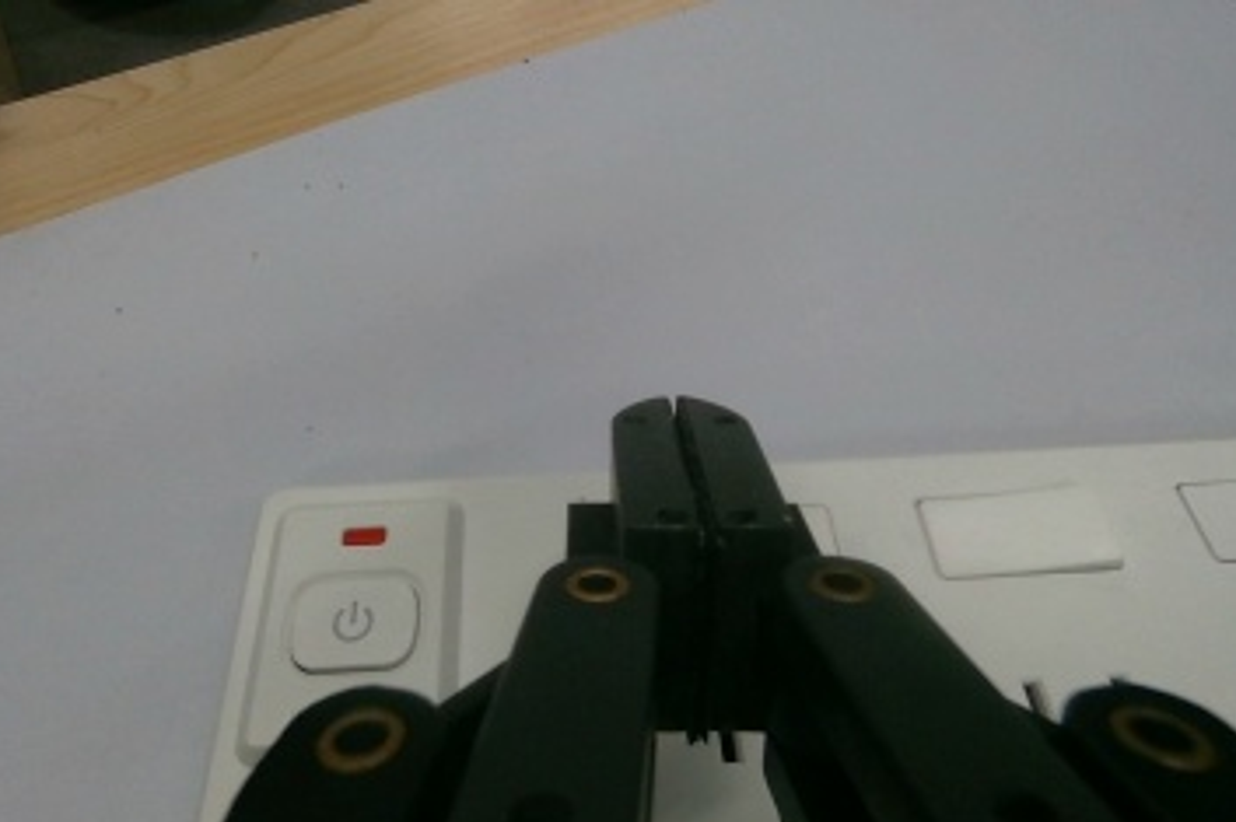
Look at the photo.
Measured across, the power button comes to 0.7 inches.
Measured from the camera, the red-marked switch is 4.6 inches away.
